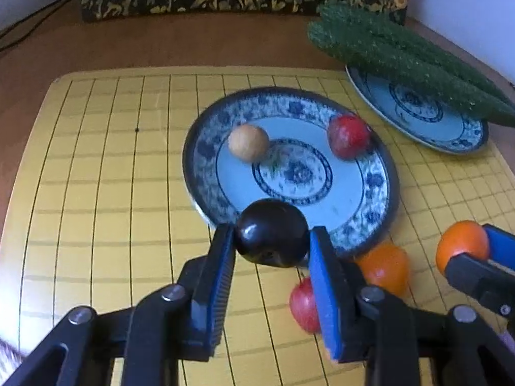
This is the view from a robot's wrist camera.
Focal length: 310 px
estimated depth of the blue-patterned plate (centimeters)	19.4
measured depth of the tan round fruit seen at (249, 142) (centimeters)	19.6
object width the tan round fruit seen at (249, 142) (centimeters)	2.6
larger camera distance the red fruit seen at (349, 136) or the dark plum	red fruit
